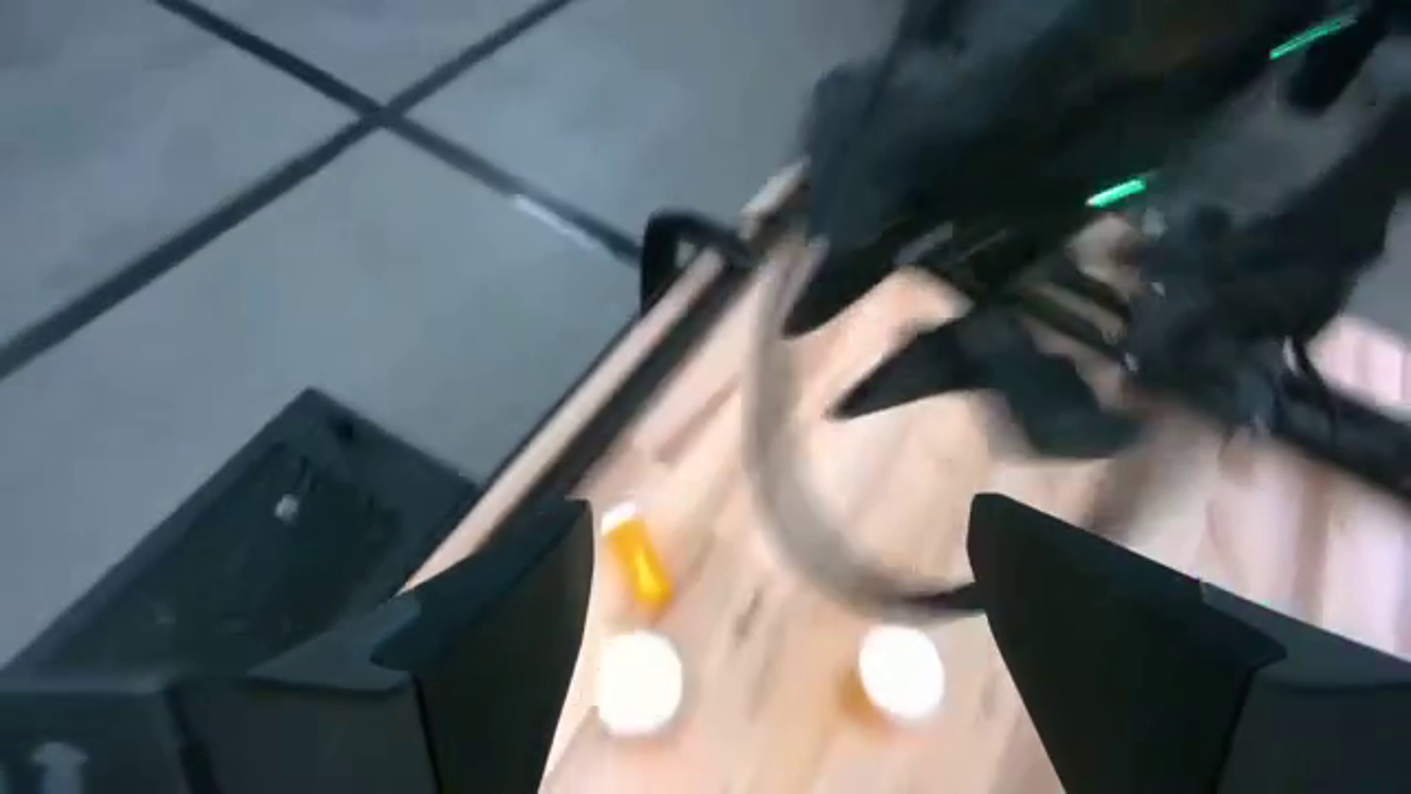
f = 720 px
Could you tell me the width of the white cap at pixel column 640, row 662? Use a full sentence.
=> The width of the white cap at pixel column 640, row 662 is 4.4 centimeters.
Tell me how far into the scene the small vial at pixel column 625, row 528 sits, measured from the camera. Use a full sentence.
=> From the look of it, the small vial at pixel column 625, row 528 is 47.3 centimeters from the camera.
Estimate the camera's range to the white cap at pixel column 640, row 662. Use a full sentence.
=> From the lens, the white cap at pixel column 640, row 662 is about 36.9 centimeters away.
